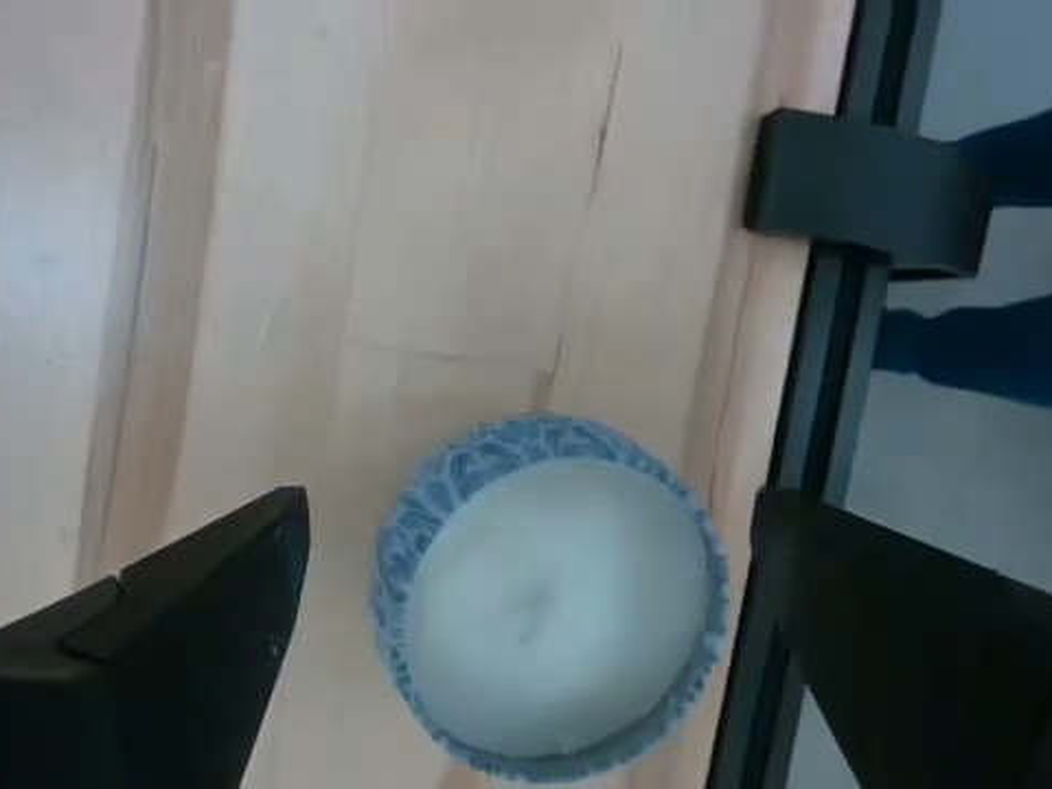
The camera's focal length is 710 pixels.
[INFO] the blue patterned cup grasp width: 6.4 cm
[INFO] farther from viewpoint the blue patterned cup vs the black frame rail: The black frame rail
